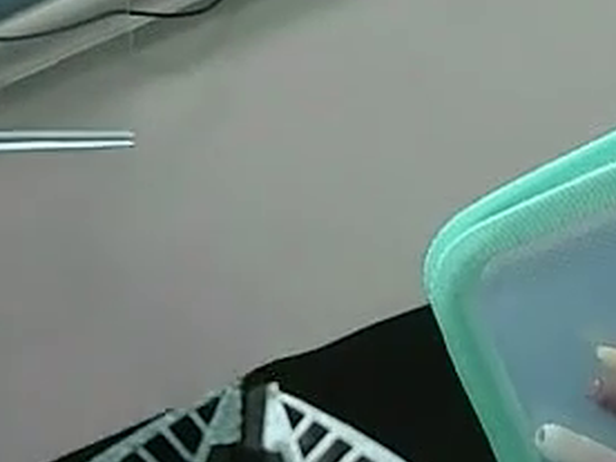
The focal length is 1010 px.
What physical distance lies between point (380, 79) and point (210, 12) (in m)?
0.105

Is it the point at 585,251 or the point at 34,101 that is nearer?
the point at 585,251

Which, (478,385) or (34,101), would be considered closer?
(478,385)

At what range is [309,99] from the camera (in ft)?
1.956

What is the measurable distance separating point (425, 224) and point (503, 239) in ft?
1.187

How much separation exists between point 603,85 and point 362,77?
0.148m

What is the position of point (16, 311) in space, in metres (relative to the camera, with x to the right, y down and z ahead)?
(-0.183, 0.051, 0.641)

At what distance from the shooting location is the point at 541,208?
27.6 centimetres

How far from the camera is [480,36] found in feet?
1.939

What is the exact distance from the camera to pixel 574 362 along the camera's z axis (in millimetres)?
301

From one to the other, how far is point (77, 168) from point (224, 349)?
15.7 cm

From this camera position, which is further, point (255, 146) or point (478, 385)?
point (255, 146)

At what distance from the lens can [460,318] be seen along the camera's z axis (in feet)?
0.939

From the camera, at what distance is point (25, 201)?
0.608 meters

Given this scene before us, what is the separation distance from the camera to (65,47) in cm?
57.7

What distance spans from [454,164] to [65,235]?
24.2 cm

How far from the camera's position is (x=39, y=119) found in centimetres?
59.0

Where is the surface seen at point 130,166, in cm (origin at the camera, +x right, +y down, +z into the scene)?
(-10.5, -3.8, 60.4)

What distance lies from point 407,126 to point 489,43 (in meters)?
0.068

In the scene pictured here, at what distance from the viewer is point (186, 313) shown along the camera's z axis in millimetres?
653

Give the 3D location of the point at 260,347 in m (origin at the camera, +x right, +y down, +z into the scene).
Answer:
(-0.032, 0.078, 0.674)
